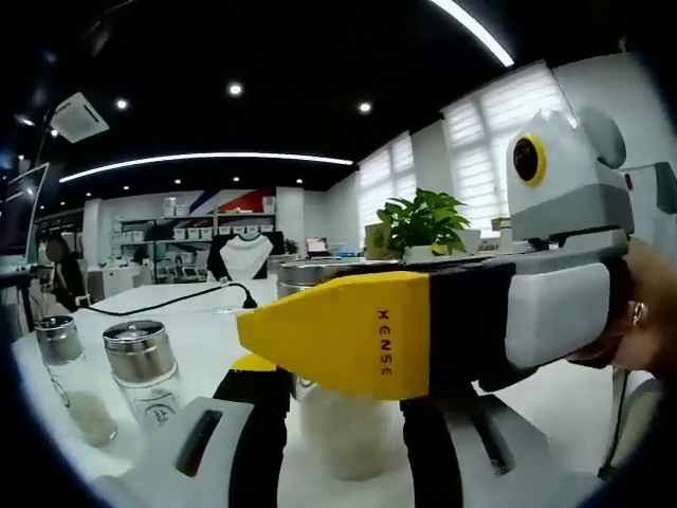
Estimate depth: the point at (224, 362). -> The picture puts the point at (224, 362) at a depth of 0.7 feet.
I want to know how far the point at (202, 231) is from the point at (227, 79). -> Going straight from the point at (202, 231) to the point at (227, 79) covers 11.2 feet.
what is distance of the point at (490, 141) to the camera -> The z-distance from the camera to the point at (490, 141) is 6.1 feet.
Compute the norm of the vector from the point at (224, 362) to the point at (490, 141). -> Between the point at (224, 362) and the point at (490, 141), the distance is 9.0 feet.
